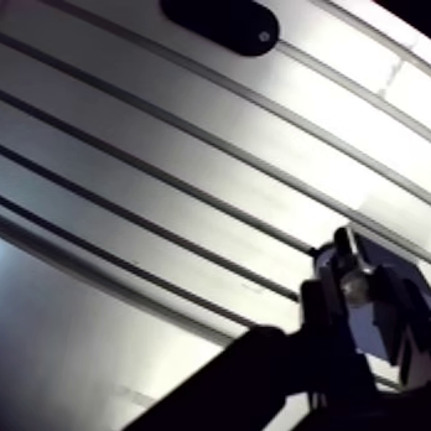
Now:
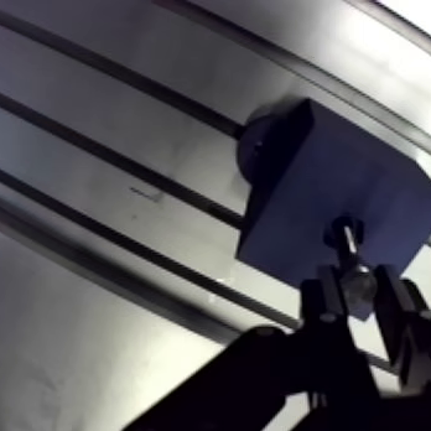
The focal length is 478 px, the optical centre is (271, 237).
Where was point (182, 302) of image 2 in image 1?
hidden
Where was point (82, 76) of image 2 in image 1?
[213, 215]
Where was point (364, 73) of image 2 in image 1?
[391, 218]
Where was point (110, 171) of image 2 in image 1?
[228, 274]
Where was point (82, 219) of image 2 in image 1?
[202, 302]
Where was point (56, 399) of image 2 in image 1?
hidden
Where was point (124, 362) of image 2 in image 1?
hidden
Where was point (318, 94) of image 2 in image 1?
[363, 231]
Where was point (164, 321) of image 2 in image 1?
hidden
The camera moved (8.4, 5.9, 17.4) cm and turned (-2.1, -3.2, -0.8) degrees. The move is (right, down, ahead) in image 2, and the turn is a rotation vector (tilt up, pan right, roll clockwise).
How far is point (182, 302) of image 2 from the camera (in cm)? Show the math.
Match in image 1: hidden, so can't triangulate
Estimated depth ≈ 32.2 cm
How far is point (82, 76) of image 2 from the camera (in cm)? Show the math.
Match in image 1: (213, 215)
Lens distortion: too large to triangulate
Estimated depth ≈ 25.4 cm
